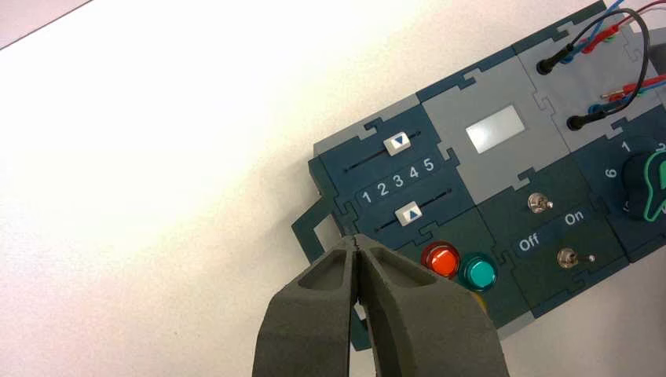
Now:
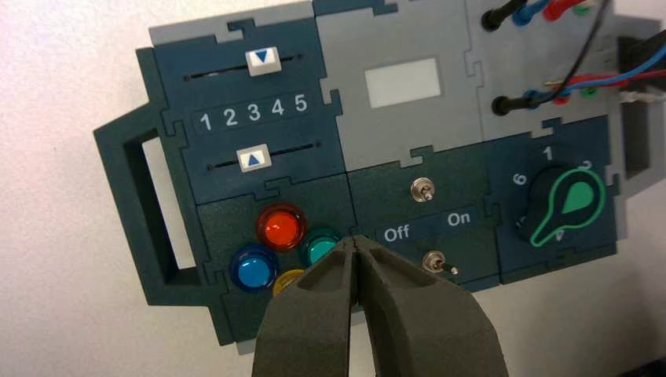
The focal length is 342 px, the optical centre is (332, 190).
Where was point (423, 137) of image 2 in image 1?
[523, 162]
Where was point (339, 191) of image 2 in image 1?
[475, 221]
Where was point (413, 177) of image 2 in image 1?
[527, 195]
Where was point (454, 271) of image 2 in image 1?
[591, 258]
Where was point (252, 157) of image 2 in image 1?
[411, 212]
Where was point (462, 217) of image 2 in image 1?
[576, 215]
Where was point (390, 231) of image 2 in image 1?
[523, 241]
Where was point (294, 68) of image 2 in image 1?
[417, 142]
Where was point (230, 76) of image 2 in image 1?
[376, 160]
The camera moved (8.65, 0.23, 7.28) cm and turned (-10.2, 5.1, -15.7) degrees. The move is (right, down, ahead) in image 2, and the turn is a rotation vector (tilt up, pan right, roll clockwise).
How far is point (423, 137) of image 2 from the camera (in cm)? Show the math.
In image 1: (523, 162)
Lens distortion: small
With the camera's turn undone = (523, 162) rotated by (10.2, -5.1, 15.7) degrees = (496, 151)
Disparity in x = 496 - 423 = 73 px
Pixels from centre = 496 - 332 = 164 px
Depth = (focal length * move right - pixels from centre * move ahead) / disparity = (342 * 8.65 - 164 * 7.28) / 73 = (2958.3 - 1193.92) / 73 = 1764.38 / 73 = 24.2 cm
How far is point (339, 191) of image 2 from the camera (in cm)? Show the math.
In image 1: (475, 221)
Lens distortion: small
With the camera's turn undone = (475, 221) rotated by (10.2, -5.1, 15.7) degrees = (435, 193)
Disparity in x = 435 - 339 = 96 px
Pixels from centre = 435 - 332 = 103 px
Depth = (focal length * move right - pixels from centre * move ahead) / disparity = (342 * 8.65 - 103 * 7.28) / 96 = (2958.3 - 749.84) / 96 = 2208.46 / 96 = 23.0 cm
